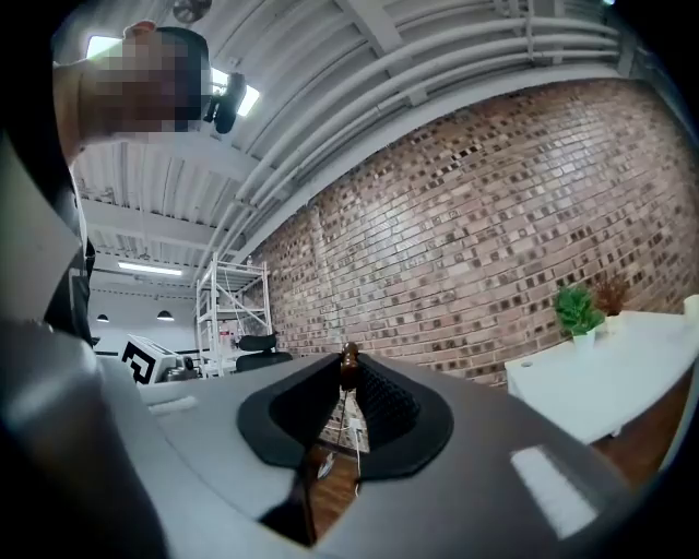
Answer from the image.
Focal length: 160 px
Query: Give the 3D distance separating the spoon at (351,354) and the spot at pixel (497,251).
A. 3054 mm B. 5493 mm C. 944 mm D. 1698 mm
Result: C
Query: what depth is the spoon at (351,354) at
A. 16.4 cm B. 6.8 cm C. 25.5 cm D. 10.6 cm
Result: D
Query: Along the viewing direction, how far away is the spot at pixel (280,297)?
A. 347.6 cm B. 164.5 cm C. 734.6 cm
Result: B
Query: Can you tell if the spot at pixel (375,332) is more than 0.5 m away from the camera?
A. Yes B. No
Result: A
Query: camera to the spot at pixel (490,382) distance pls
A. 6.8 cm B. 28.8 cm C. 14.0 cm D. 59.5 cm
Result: D
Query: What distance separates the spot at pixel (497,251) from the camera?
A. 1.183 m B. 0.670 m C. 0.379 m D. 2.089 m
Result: B
